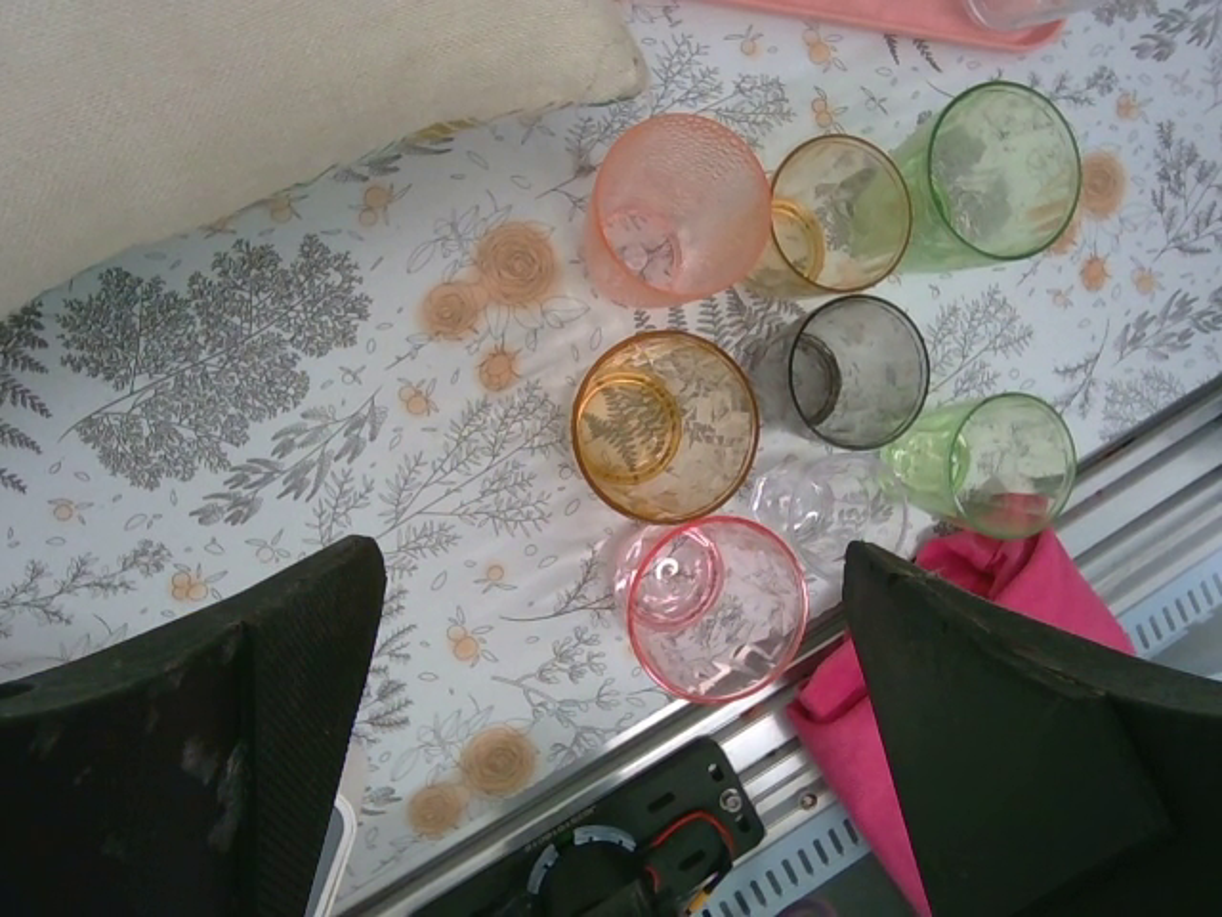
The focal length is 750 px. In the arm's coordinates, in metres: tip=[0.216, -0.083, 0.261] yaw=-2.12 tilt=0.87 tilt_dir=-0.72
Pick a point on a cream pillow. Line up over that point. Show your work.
Cream pillow: at (289, 94)
Where the gripper would land: (525, 487)
Offset right in the image ≈ -0.092 m
Offset up in the image ≈ 0.151 m
Image right, in the arm's axes = (cos(yaw), sin(yaw)) = (cos(-2.12), sin(-2.12)) = (-0.522, -0.853)
Image up, in the arm's axes = (-sin(yaw), cos(yaw)) = (0.853, -0.522)
Move = offset right * image right + offset up * image up = -0.092 * (-0.522, -0.853) + 0.151 * (0.853, -0.522) = (0.177, 0.000) m
Goal = tip + move = (0.216, -0.083) + (0.177, 0.000) = (0.393, -0.083) m
Distance to move = sqrt(0.177^2 + 0.000^2) = 0.177 m
Lined up to begin with (within 0.02 m)? 0.177 >= 0.02, so no
